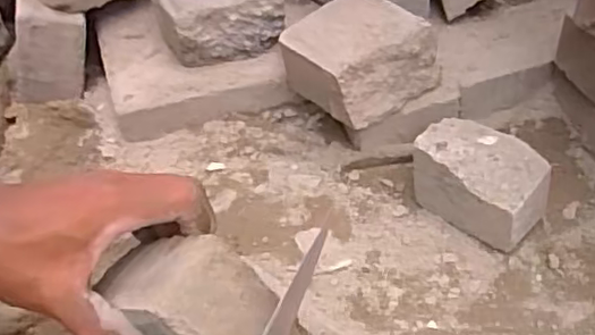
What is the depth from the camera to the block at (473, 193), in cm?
59.5
